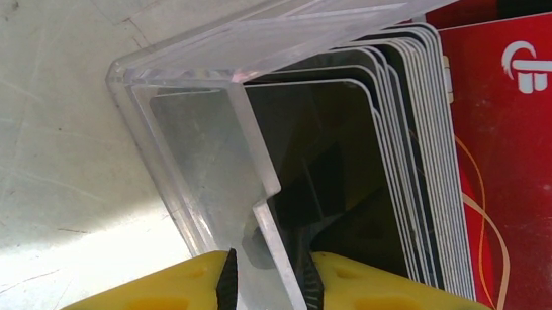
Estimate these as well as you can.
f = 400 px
Q1. So is the red card at (519, 70) left of the fingers, or right of them?
[A] right [B] left
A1. A

Q2. The red card at (519, 70): does the gripper go up or down in its camera picture to point straight at it?
[A] up [B] down
A2. A

